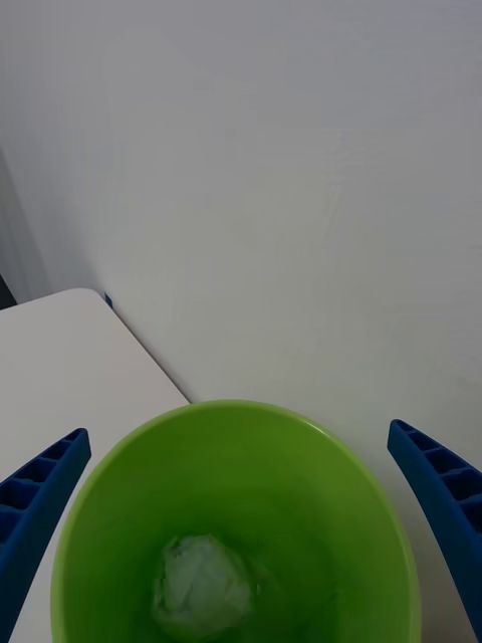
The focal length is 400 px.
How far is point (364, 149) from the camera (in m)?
0.214
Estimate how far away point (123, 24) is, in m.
0.353
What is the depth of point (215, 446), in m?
0.267
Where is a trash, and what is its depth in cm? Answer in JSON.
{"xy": [204, 587], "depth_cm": 31.7}
